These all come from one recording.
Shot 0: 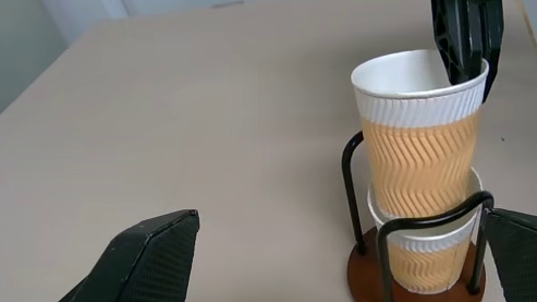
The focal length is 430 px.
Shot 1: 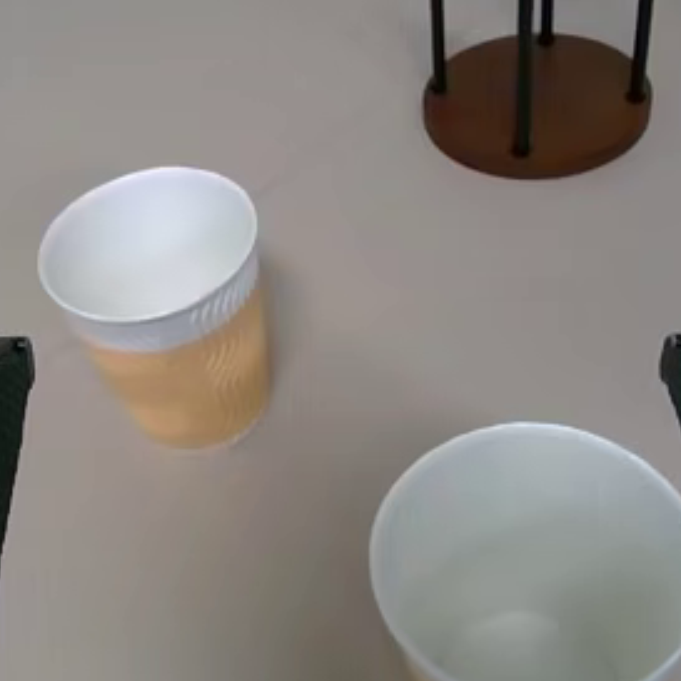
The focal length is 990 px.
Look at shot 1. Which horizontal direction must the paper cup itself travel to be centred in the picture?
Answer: right
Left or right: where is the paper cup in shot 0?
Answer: right
